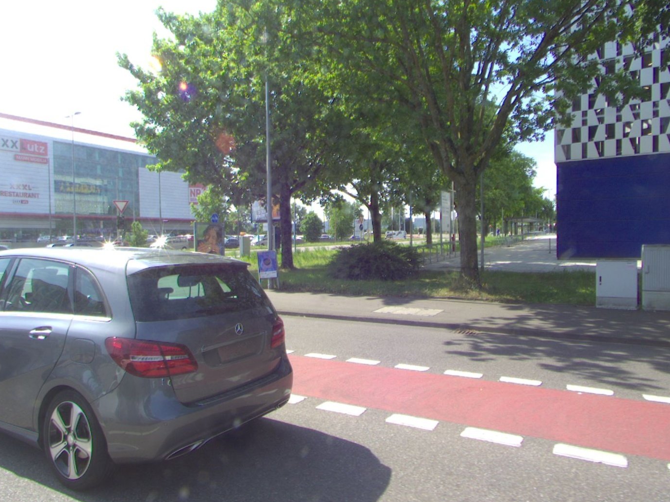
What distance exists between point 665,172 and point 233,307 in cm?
2555

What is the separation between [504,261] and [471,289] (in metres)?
12.7

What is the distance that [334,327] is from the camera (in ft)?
32.3

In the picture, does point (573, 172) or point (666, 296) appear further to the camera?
point (573, 172)

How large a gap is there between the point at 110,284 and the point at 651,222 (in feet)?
85.3

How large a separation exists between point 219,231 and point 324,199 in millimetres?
7877

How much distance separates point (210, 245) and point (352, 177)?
9071 millimetres

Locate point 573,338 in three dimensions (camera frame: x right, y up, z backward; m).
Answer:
(4.26, -1.51, -8.82)

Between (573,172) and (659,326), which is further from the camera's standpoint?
(573,172)

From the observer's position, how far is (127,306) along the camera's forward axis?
9.62ft

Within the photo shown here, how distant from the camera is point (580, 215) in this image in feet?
80.8

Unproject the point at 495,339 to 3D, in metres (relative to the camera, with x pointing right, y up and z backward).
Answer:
(2.86, -1.53, -8.74)

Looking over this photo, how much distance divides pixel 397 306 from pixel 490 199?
144 ft

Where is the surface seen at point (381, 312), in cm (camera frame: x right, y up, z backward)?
(109, -141, -1151)

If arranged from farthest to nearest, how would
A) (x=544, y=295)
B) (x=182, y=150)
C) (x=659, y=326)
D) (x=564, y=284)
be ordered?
(x=182, y=150) > (x=564, y=284) > (x=544, y=295) > (x=659, y=326)

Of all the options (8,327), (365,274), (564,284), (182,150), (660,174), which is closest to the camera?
(8,327)

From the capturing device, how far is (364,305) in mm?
12595

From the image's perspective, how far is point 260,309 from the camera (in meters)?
3.68

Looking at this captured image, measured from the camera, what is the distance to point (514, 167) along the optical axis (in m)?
62.0

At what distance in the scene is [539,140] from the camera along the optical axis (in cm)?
1663

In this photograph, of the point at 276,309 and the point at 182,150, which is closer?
the point at 276,309

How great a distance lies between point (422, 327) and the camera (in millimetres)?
10086

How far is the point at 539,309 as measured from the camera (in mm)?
11542
